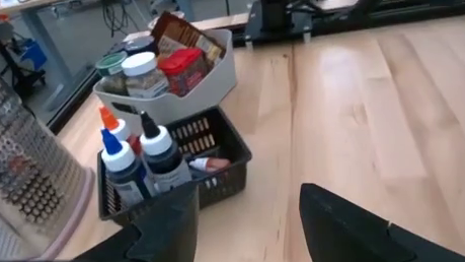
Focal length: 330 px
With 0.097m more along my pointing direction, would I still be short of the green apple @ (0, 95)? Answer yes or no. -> Not in this picture.
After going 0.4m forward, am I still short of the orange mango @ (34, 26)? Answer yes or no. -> Orange mango not visible.
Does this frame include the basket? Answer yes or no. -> Yes.
